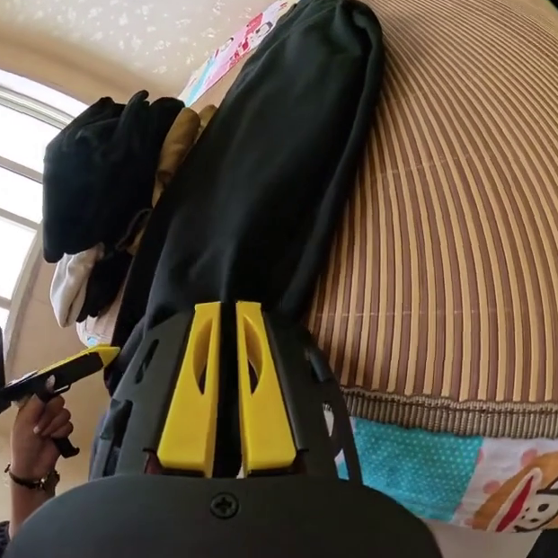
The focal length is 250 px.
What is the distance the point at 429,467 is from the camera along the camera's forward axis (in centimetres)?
8.3

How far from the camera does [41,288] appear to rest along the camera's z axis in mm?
928

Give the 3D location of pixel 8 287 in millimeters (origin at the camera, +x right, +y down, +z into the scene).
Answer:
(-1489, -8, 869)

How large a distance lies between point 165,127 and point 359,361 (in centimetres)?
48.7

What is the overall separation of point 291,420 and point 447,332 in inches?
3.24

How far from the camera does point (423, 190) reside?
0.447ft

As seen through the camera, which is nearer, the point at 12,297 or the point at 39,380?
the point at 39,380

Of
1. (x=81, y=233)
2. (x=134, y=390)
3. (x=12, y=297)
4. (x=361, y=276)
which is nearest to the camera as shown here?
(x=134, y=390)

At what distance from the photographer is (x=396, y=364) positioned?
0.358ft

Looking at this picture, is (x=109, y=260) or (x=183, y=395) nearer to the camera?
(x=183, y=395)

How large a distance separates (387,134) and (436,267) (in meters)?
0.11

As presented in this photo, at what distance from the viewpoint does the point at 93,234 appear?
35.4 centimetres

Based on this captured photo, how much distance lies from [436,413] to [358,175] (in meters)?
0.15

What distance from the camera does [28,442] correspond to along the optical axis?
0.15m

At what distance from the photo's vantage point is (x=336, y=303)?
14.2 centimetres

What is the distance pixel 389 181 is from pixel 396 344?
101 millimetres

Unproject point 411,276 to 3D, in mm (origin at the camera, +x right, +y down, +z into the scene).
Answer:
(68, -3, 123)

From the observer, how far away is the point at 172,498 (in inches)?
1.42

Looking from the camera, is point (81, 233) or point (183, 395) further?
point (81, 233)

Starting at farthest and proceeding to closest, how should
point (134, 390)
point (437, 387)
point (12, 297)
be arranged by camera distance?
1. point (12, 297)
2. point (437, 387)
3. point (134, 390)

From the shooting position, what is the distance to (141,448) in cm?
4.9

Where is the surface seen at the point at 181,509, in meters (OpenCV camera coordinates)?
(-0.017, 0.046, 0.035)

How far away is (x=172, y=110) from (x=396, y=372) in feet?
1.82
